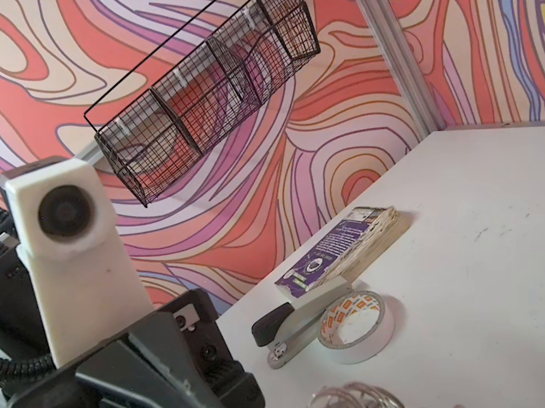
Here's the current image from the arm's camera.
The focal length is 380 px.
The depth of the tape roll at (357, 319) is 18 inches.
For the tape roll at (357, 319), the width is 3 inches.
